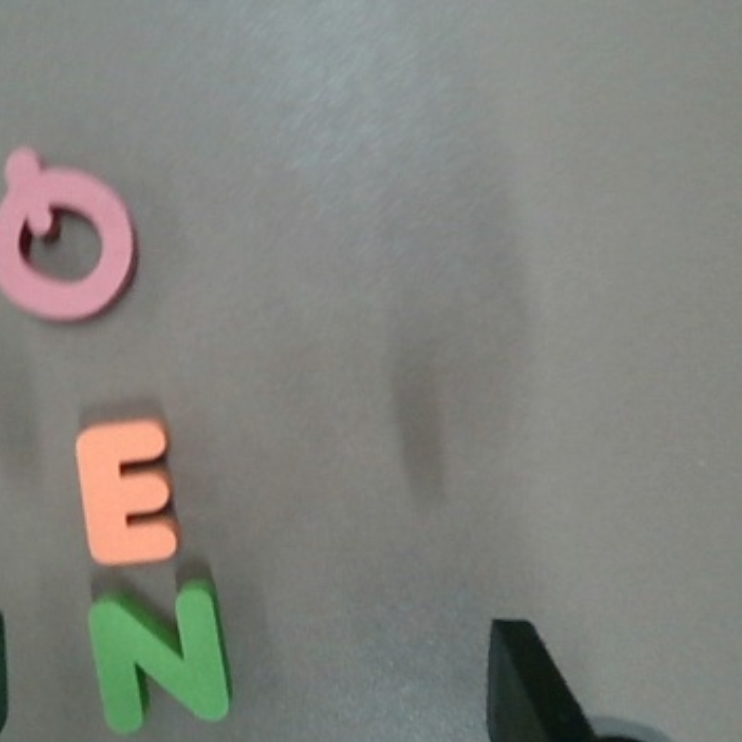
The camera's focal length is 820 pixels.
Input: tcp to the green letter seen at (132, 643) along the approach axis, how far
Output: 3 cm
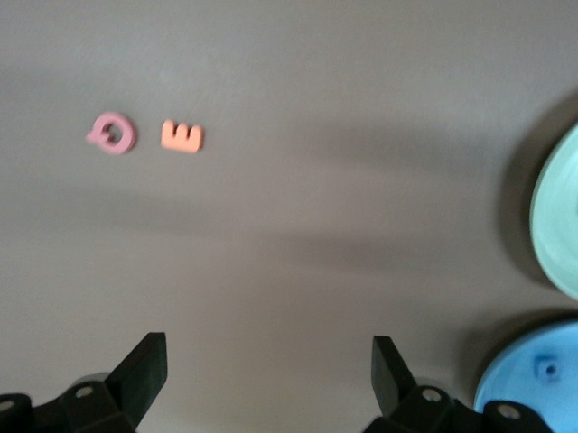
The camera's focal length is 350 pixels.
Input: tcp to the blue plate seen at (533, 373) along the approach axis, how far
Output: 19 cm
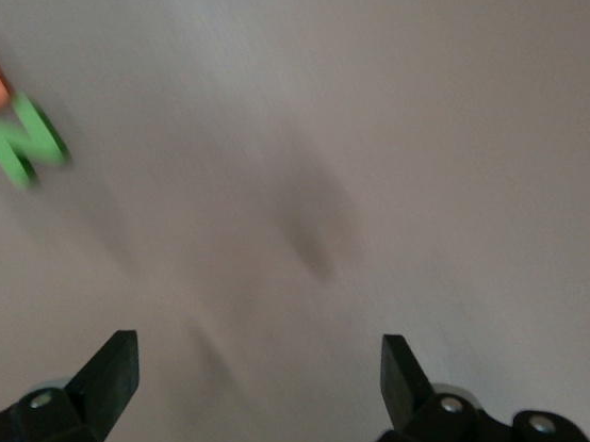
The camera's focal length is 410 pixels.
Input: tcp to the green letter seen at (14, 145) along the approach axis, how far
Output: 4 cm
